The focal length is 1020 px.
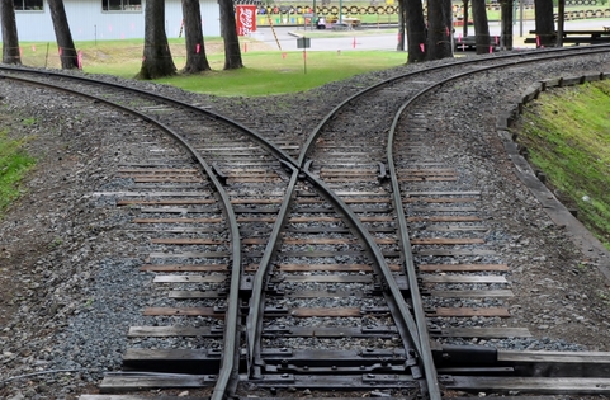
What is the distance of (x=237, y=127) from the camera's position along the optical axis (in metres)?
14.5

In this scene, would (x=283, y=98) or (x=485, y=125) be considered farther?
(x=283, y=98)

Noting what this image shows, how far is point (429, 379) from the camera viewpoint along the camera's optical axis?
584cm

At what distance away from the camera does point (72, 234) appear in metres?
9.43

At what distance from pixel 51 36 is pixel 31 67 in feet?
99.0

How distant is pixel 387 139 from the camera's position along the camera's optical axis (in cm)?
1344

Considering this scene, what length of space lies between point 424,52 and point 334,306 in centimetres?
2268

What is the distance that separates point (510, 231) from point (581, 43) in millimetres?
37382

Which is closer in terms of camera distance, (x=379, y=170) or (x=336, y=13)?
(x=379, y=170)

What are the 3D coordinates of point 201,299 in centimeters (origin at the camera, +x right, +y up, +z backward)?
(-75, -72, -742)

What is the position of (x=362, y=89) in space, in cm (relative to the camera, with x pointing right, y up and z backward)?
(106, 205, -1895)

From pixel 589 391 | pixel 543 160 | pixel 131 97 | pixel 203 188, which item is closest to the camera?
pixel 589 391

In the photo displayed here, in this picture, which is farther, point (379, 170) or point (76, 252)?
point (379, 170)

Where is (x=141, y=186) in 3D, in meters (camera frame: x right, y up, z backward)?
(-1.77, 0.15, -11.02)

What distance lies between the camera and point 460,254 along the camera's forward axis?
27.8 feet

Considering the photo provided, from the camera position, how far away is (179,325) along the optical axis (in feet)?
22.7

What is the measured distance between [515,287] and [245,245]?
230 centimetres

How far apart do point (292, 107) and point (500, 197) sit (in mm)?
7208

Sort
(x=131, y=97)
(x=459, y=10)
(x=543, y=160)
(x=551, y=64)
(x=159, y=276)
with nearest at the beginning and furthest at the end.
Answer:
(x=159, y=276) → (x=543, y=160) → (x=131, y=97) → (x=551, y=64) → (x=459, y=10)

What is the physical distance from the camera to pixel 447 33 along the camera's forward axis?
95.9 ft

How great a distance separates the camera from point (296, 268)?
7995 millimetres

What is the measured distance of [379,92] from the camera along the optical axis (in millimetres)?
18754

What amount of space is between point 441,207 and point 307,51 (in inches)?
1285
